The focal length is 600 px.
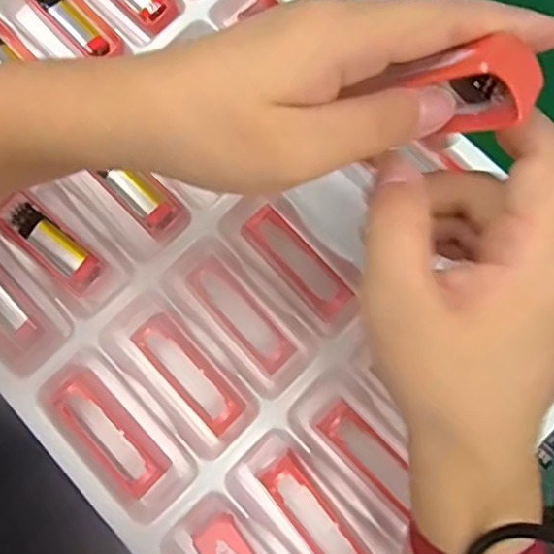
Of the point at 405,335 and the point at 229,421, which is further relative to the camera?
the point at 229,421

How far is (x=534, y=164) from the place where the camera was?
21.9cm

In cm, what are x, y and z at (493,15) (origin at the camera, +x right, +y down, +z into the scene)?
(7.4, -9.1, 20.8)

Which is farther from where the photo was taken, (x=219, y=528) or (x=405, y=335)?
(x=219, y=528)

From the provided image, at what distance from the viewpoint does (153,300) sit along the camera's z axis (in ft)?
1.221

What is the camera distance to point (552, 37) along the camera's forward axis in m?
0.220

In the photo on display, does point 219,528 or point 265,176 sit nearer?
point 265,176

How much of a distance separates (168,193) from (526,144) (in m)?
0.225

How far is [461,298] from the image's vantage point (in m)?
0.222

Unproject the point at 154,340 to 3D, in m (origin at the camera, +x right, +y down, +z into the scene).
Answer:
(-0.074, 0.037, 0.362)

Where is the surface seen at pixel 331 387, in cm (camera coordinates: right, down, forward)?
(3.2, 6.7, 38.7)

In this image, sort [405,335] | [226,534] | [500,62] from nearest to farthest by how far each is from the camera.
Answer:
[500,62] < [405,335] < [226,534]

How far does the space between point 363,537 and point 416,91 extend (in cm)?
25.5

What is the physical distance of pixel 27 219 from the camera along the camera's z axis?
37.5 cm

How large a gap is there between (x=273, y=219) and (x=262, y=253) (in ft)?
0.074

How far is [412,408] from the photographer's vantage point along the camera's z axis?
9.24 inches

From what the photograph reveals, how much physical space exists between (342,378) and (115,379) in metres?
0.139

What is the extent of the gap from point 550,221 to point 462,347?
5.2cm

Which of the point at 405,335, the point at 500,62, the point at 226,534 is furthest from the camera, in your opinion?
the point at 226,534

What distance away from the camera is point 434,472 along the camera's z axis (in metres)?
0.246

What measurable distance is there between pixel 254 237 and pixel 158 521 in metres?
0.174

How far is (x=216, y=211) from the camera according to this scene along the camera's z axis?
38.0 cm

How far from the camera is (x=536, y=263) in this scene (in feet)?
0.695
